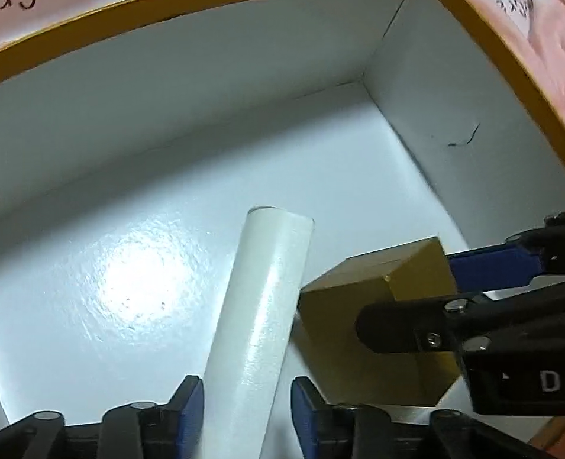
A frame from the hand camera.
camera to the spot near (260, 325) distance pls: 15.2 centimeters
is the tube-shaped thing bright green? no, it's white
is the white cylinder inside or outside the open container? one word inside
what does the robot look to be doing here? handling objects in a white bin
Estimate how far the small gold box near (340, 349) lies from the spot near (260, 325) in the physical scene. 5.1 centimeters
